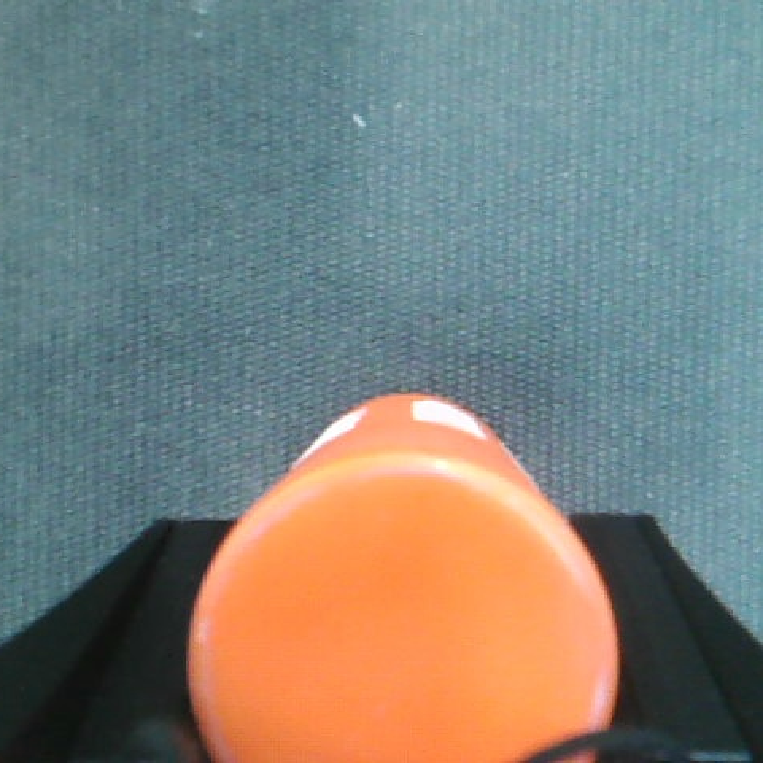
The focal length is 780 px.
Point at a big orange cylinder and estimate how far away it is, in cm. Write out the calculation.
Position in the image: (401, 608)
Edge pixels: (205, 578), (600, 578)
Size in the image = 600 - 205 = 395 px
True size ≈ 3.9 cm
Distance = focal length * true size / size in the image = 780 * 3.9 / 395 = 7.7 cm
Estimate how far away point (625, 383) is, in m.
0.16
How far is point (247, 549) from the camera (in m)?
0.08
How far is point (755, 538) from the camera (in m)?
0.16
